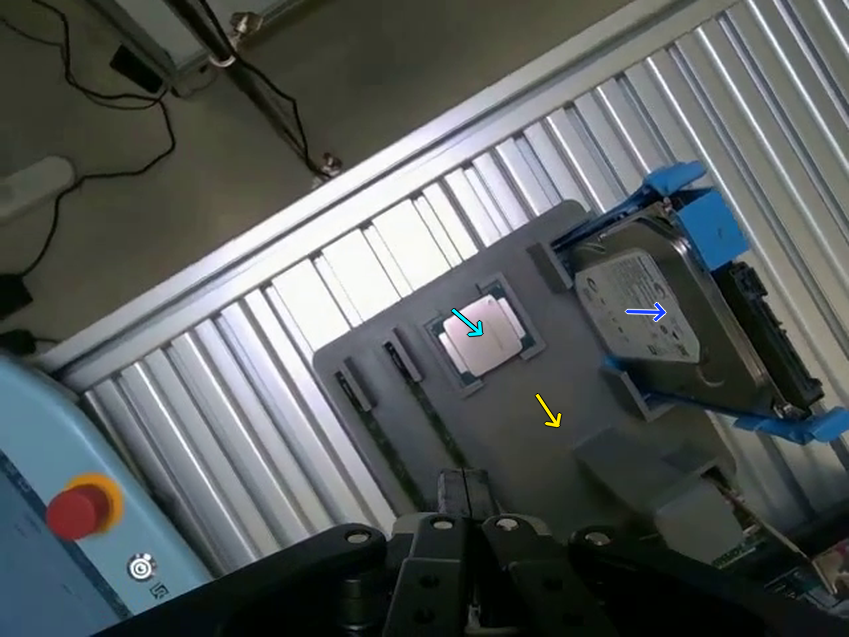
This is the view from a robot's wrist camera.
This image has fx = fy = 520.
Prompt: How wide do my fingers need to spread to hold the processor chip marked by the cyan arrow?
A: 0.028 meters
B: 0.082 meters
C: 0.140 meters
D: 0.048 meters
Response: D

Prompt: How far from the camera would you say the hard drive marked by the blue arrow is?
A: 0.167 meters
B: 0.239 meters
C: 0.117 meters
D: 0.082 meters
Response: B

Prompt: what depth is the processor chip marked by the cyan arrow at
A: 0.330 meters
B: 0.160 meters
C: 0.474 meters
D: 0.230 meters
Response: A

